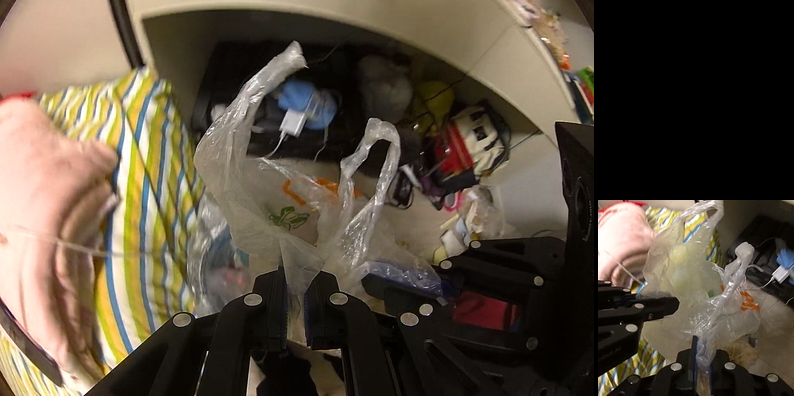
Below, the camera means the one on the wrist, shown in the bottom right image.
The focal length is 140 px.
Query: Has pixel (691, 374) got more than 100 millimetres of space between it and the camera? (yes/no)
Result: No.
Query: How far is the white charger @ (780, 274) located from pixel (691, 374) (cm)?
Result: 57.7 centimetres.
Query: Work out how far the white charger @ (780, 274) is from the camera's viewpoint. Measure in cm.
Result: 49.6 centimetres.
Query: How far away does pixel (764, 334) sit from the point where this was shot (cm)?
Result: 63.6 centimetres.
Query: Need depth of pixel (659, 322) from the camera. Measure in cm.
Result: 13.7 centimetres.
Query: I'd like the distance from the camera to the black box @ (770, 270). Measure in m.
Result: 0.553 metres.
